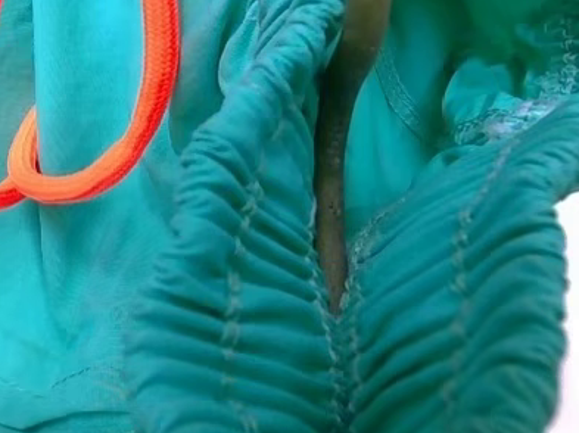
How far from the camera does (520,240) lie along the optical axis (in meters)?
0.07

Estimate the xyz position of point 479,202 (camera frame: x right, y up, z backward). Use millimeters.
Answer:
(24, 2, -75)

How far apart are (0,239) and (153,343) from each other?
93mm

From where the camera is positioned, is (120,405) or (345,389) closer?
(345,389)

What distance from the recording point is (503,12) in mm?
119

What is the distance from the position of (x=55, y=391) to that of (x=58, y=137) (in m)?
0.06

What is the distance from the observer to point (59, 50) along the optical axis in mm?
130

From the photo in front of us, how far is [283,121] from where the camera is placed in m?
0.07

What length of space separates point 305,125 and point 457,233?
0.02 m

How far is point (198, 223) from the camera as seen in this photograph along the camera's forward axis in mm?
67

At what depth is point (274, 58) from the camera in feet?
0.24

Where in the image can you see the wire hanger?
(351, 56)

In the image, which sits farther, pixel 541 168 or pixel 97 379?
pixel 97 379

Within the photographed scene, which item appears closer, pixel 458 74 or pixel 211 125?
pixel 211 125

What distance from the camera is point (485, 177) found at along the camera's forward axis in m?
0.08

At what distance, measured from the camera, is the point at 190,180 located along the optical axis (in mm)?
67

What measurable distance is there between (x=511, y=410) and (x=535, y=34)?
0.08 meters

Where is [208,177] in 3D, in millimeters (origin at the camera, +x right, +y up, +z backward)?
(-9, 5, -67)
